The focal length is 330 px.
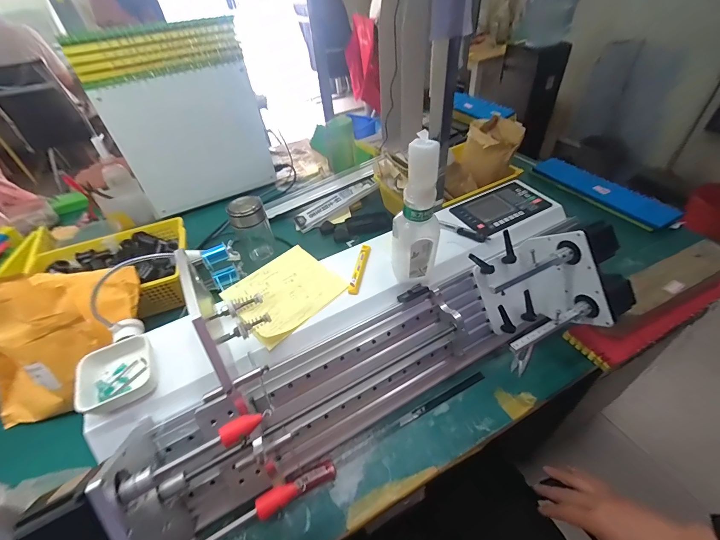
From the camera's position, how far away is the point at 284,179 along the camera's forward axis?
1032mm

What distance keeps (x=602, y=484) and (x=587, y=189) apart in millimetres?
1050

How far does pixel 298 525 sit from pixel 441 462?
0.661 feet

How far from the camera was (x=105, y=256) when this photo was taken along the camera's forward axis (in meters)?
0.72

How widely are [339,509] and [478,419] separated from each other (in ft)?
0.75

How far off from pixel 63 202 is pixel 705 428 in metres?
2.40

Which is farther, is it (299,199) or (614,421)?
(614,421)

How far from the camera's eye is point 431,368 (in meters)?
0.50

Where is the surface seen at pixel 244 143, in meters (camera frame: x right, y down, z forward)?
(-0.314, -0.344, 0.896)

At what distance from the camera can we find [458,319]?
1.524 feet

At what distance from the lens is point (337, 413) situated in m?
0.44

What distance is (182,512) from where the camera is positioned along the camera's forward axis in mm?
376

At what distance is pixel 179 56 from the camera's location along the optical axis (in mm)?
727

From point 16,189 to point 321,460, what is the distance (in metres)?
1.62

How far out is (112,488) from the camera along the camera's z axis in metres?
0.28

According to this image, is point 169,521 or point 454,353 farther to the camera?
point 454,353

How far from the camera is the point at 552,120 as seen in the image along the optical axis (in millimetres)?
2112

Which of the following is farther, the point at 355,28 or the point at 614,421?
the point at 355,28

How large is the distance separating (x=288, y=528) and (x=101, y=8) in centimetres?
134.5

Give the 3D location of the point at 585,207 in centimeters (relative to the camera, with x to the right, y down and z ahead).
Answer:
(58.5, -16.3, 85.3)

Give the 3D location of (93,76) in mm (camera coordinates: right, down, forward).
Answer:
(-549, -398, 676)

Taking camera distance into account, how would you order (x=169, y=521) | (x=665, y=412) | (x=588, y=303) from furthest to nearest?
(x=665, y=412) > (x=588, y=303) > (x=169, y=521)

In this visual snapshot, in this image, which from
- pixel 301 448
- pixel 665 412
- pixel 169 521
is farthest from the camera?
pixel 665 412
